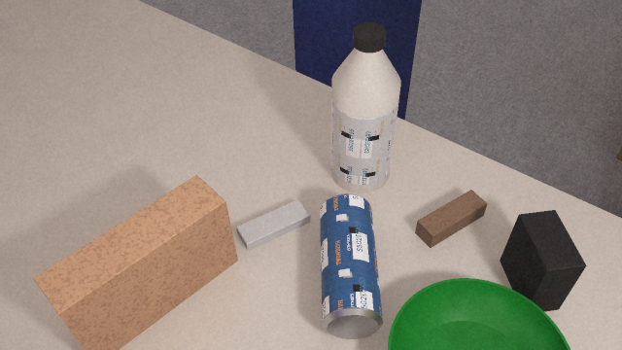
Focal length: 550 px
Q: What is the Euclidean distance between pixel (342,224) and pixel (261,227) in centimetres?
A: 9
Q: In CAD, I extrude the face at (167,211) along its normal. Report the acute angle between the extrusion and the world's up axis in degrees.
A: 0
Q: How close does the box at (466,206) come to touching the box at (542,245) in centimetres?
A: 5
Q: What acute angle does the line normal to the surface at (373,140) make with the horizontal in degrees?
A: 0
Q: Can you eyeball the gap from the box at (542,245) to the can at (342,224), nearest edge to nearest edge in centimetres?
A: 13
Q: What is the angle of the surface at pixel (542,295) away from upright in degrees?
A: 0
